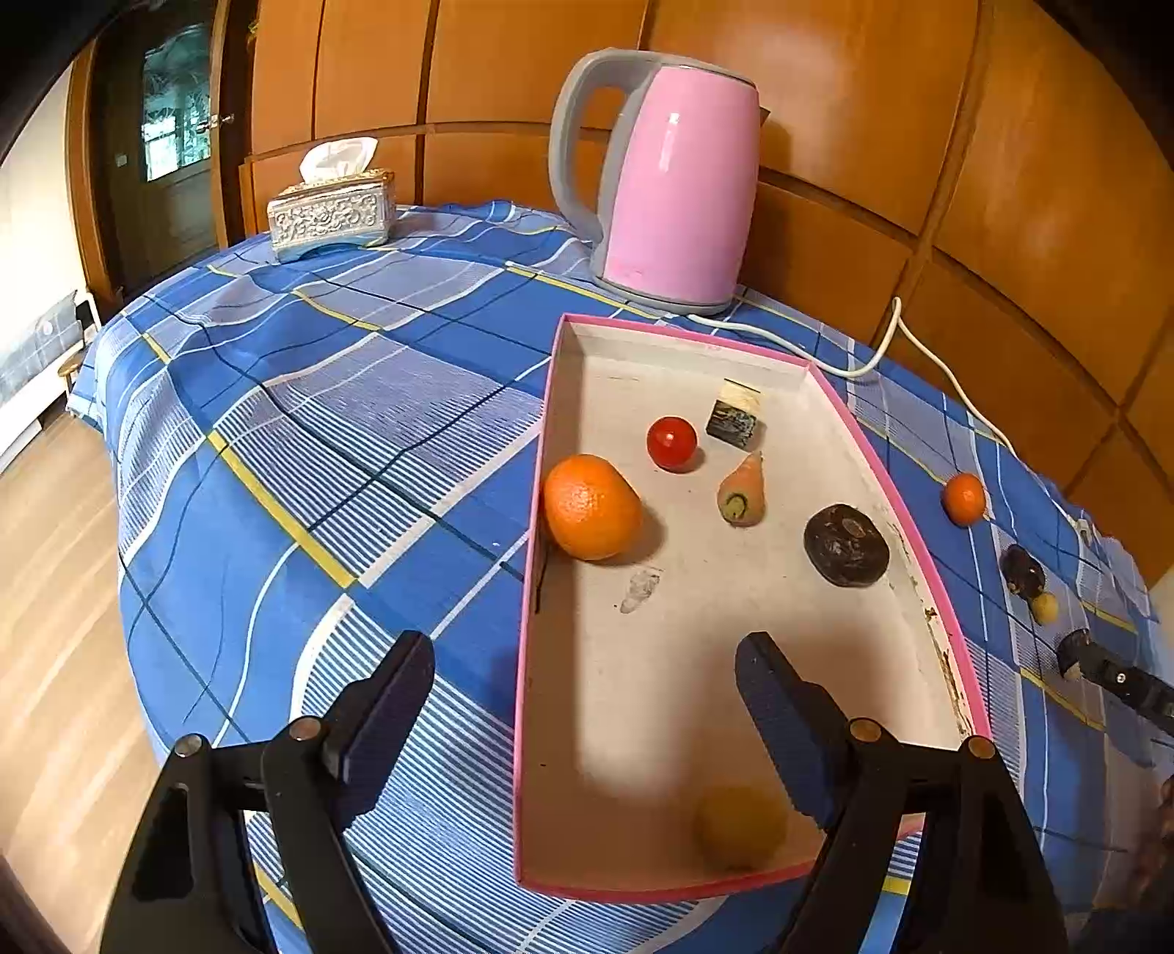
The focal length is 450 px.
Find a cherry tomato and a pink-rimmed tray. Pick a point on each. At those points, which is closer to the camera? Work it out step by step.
Cherry tomato: at (672, 442), depth: about 21.2 cm
Pink-rimmed tray: at (910, 529), depth: about 18.7 cm
Compare the depths: 18.7 < 21.2
Closer: pink-rimmed tray
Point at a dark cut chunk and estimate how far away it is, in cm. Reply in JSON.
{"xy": [734, 415], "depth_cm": 23.0}
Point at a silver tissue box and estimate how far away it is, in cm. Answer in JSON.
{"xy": [331, 213], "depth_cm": 41.2}
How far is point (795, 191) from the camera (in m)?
0.382
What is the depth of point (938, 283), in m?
0.353
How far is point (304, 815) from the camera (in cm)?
4.6
